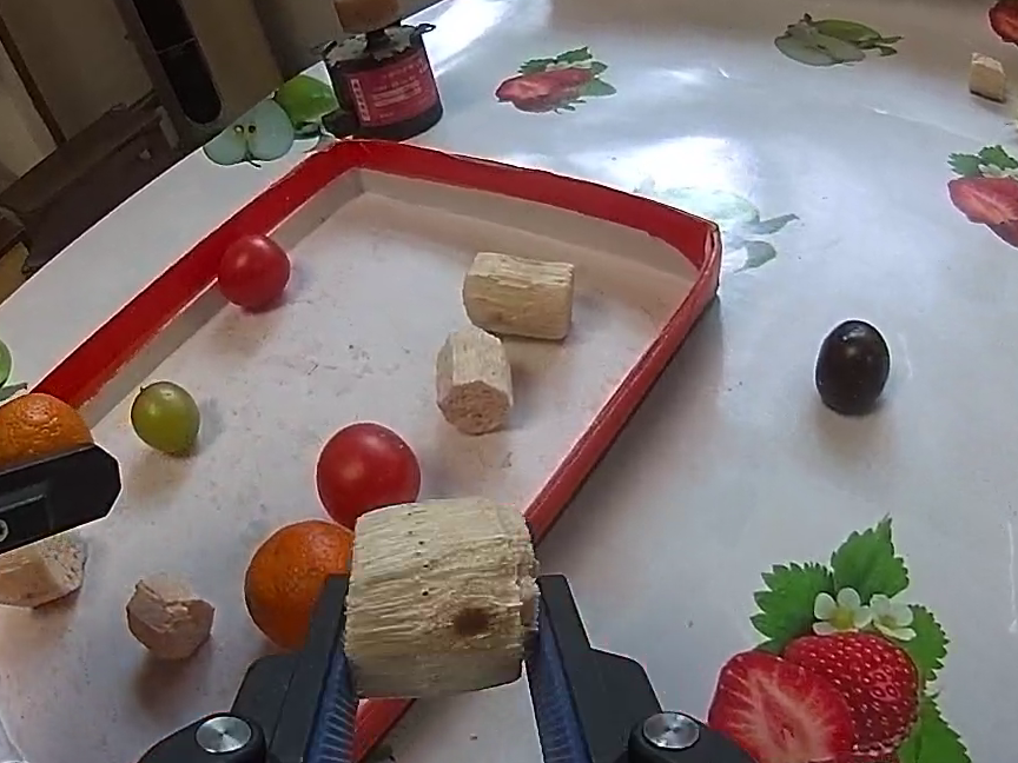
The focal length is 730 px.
### Test: the pale sugarcane chunk at (443,595) width greater than 0.06 metres? Format: JSON
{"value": false}

### For the pale sugarcane chunk at (443,595) and the green grape at (162,409), whose distance to the camera is larger? Format: JSON
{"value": "green grape"}

